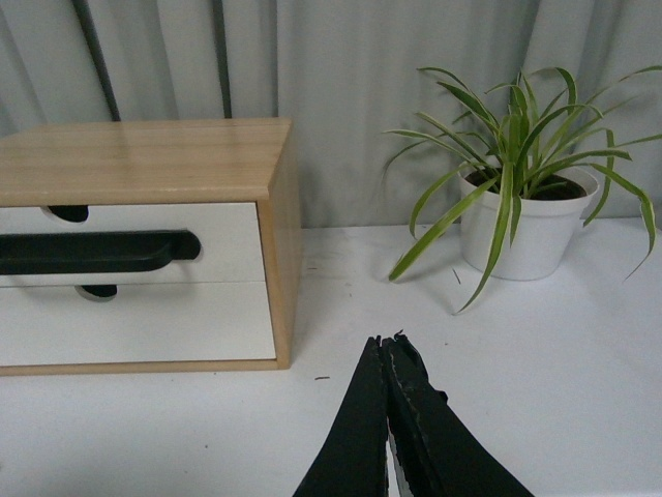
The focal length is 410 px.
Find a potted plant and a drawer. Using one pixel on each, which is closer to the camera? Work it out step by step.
Potted plant: pixel (518, 171), depth ≈ 53.6 cm
Drawer: pixel (167, 321), depth ≈ 39.9 cm
Comparison: 39.9 < 53.6
Answer: drawer
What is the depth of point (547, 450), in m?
0.351
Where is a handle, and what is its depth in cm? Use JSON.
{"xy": [107, 251], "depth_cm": 33.5}
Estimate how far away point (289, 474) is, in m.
0.340
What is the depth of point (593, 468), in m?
0.338
